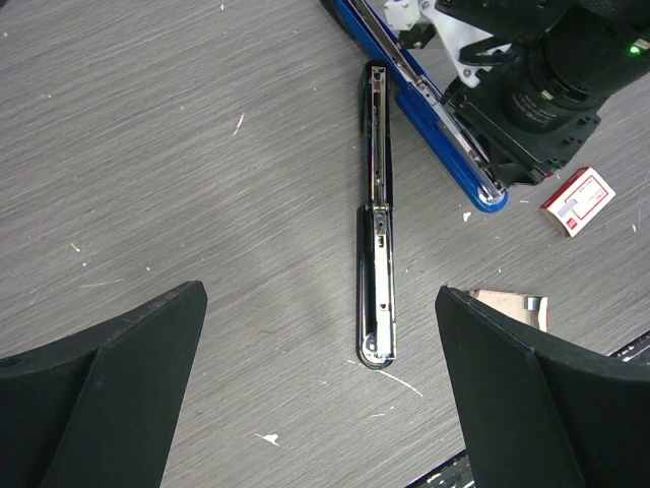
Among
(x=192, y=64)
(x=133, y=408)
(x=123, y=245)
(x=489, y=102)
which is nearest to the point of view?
(x=133, y=408)

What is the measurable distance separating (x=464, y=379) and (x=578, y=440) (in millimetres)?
52

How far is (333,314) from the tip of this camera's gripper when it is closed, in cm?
22.8

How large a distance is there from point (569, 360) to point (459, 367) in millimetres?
49

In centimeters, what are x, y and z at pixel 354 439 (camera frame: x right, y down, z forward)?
(2.7, 17.7, 36.2)

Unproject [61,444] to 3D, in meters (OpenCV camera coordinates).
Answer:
(-0.046, 0.035, 0.069)

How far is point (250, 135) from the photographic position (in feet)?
1.259

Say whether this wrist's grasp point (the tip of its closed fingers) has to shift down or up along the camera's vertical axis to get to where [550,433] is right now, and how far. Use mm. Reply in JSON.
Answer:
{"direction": "down", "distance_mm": 19}

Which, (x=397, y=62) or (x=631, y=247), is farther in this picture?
(x=631, y=247)

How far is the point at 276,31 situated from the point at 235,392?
1.155 feet

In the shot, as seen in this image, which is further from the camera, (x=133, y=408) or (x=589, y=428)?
(x=133, y=408)

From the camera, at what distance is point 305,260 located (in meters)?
0.376

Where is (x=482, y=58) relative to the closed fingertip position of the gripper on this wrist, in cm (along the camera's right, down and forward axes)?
(11.0, -14.5, 12.0)

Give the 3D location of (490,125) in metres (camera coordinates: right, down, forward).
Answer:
(0.117, -0.085, 0.280)

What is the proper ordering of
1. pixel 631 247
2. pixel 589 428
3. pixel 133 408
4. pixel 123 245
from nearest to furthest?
pixel 589 428, pixel 133 408, pixel 123 245, pixel 631 247

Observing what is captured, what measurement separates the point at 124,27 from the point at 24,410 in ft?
1.402

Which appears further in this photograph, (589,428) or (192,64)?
(192,64)

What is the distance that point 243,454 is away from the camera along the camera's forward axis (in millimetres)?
350

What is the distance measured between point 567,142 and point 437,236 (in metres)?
0.143

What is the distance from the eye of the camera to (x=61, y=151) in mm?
364

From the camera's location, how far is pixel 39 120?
36.5 centimetres

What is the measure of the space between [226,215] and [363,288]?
0.144 metres

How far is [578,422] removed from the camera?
0.067 m

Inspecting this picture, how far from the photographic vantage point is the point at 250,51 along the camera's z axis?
393mm

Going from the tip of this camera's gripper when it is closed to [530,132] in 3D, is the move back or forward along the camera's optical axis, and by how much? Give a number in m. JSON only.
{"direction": "forward", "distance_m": 0.126}

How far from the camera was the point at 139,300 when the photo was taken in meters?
0.356

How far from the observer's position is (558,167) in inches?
11.08
